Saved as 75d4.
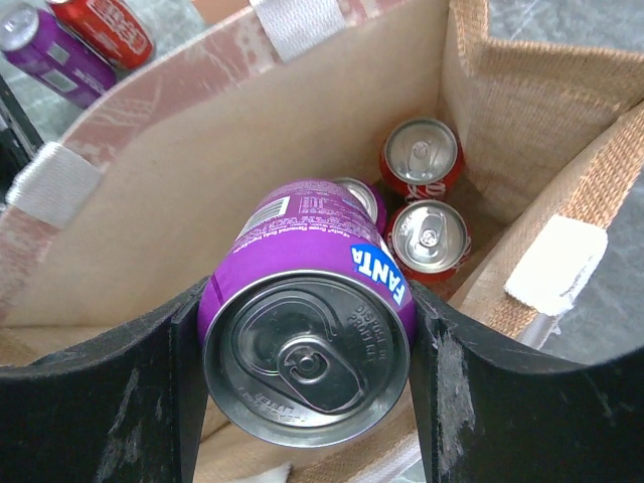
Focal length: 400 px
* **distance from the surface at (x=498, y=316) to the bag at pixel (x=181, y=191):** 20.7 cm
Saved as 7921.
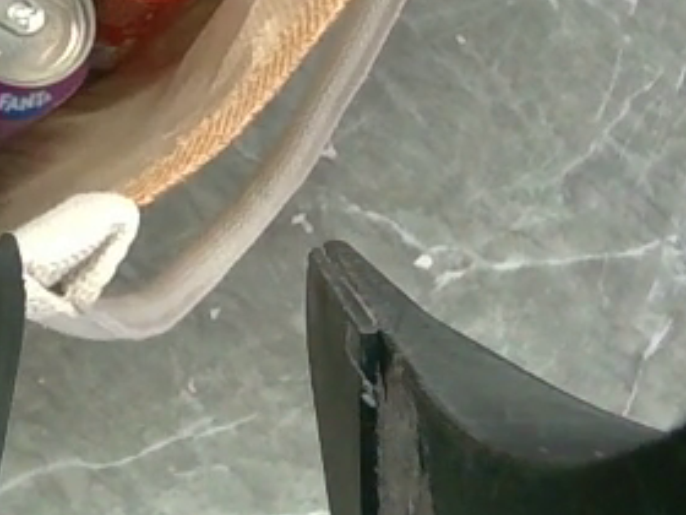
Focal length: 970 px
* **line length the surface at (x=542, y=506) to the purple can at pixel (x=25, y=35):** 30.7 cm
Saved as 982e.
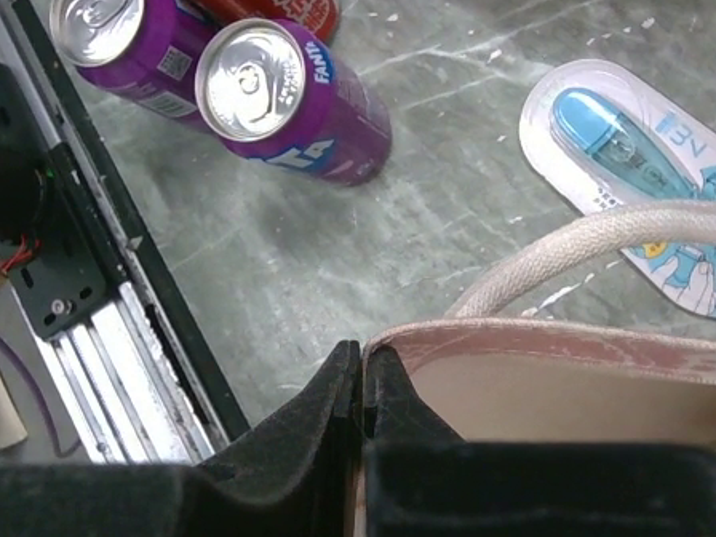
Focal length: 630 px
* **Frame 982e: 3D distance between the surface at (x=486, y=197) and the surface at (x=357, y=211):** 7.8 cm
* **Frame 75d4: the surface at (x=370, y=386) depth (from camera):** 10.9 cm
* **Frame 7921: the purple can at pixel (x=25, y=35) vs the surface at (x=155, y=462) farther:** the surface at (x=155, y=462)
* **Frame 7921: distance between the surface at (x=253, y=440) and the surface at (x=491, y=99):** 23.9 cm
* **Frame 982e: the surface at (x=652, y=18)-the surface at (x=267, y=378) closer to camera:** the surface at (x=652, y=18)
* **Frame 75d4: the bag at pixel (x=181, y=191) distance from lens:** 26.3 cm
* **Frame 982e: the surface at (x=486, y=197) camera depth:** 35.7 cm
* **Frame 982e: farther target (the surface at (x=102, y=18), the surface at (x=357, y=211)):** the surface at (x=357, y=211)
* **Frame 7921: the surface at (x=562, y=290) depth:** 57.0 cm
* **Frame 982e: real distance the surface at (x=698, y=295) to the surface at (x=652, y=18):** 15.1 cm
